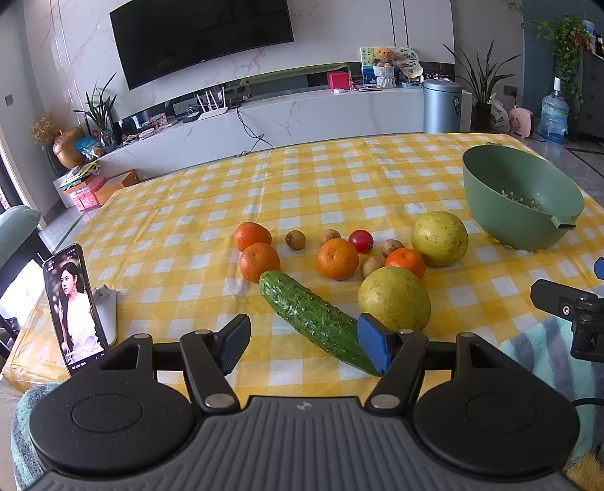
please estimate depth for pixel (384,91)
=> The depth is 1550 mm.
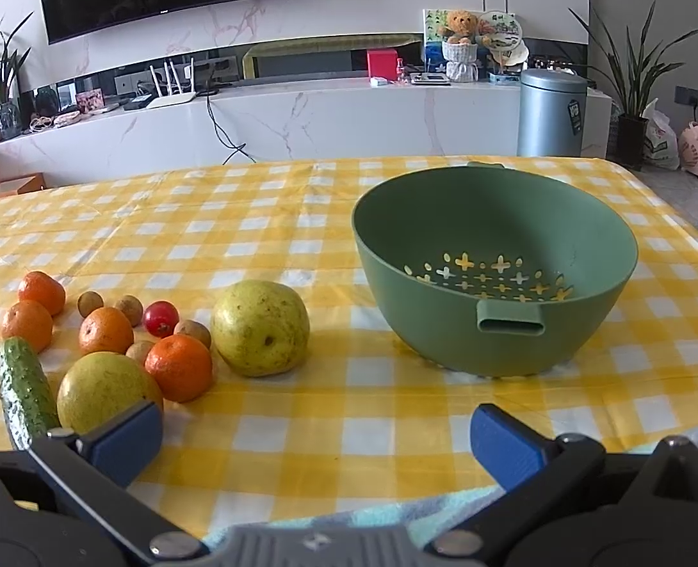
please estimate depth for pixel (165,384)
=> The depth is 278 mm.
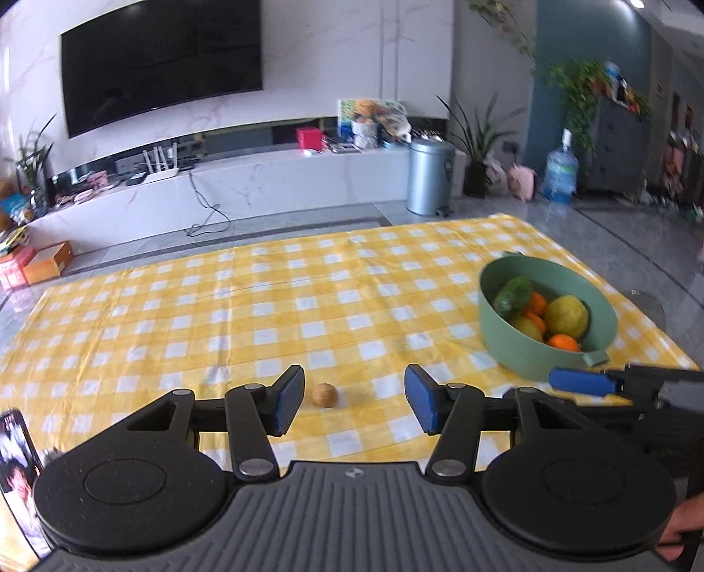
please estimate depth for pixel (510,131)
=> The depth is 2095 mm.
